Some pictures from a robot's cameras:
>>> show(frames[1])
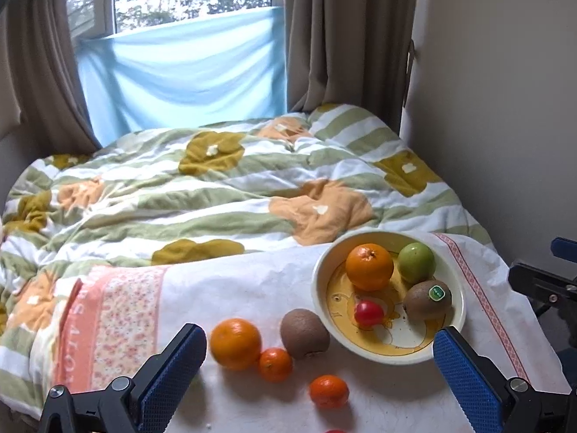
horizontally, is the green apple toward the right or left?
Right.

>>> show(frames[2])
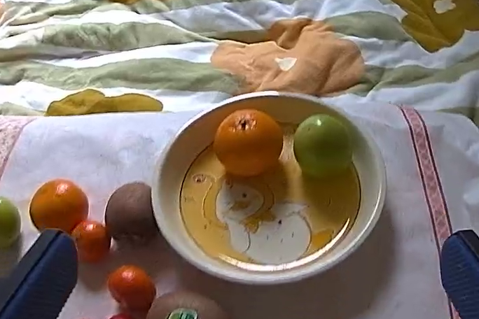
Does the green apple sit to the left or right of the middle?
Right.

